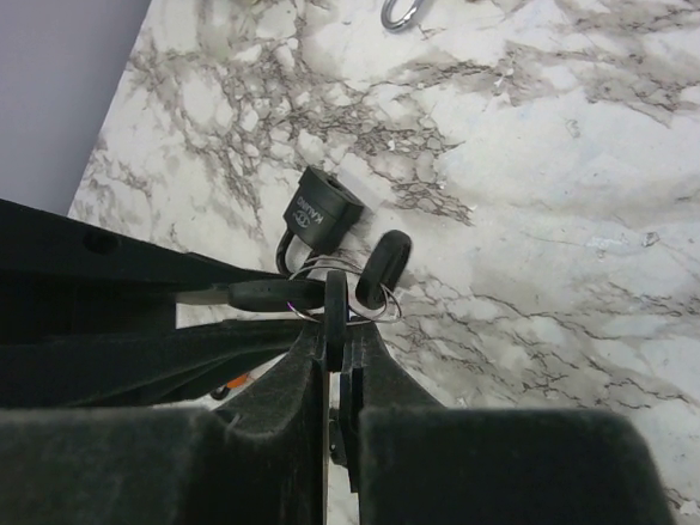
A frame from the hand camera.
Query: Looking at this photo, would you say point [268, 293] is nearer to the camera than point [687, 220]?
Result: Yes
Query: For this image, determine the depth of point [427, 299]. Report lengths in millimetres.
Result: Approximately 318 millimeters
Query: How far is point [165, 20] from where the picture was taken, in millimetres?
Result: Approximately 581 millimeters
